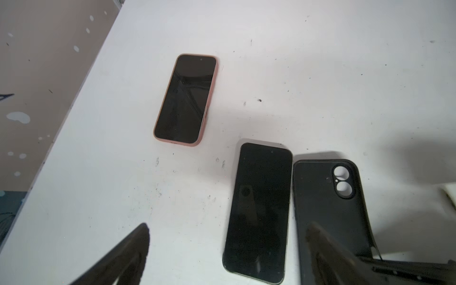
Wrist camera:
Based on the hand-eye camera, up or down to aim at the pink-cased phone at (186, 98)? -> up
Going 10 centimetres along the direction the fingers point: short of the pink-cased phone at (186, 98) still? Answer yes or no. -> yes
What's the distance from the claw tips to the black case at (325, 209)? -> 16.0 centimetres
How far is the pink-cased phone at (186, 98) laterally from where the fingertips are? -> 6.2 centimetres left
